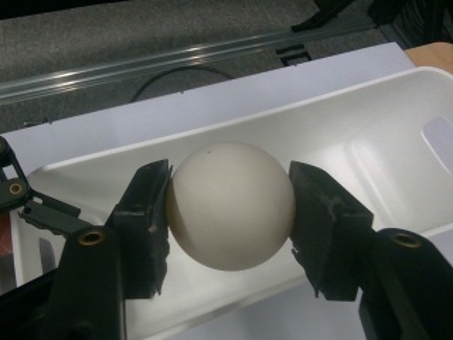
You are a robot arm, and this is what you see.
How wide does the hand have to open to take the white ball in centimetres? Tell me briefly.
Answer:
For the white ball, the width is 3.7 centimetres.
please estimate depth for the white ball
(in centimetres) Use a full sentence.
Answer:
By my estimate, the white ball is 8.3 centimetres from the camera.
